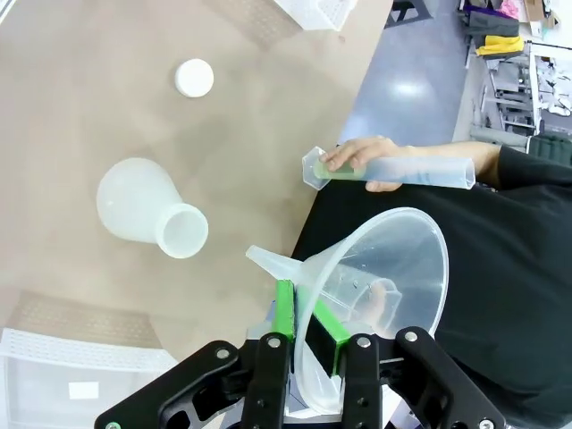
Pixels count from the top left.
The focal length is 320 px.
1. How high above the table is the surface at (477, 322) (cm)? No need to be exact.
35 cm
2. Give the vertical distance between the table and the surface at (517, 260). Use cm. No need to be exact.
38 cm
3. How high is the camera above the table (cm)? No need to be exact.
42 cm
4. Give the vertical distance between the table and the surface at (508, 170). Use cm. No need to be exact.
31 cm
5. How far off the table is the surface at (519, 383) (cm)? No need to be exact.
45 cm
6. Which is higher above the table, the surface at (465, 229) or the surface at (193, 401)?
the surface at (193, 401)
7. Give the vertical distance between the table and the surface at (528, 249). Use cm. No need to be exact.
39 cm
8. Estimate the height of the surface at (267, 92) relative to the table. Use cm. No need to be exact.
0 cm
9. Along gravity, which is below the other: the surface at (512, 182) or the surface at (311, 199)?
the surface at (311, 199)
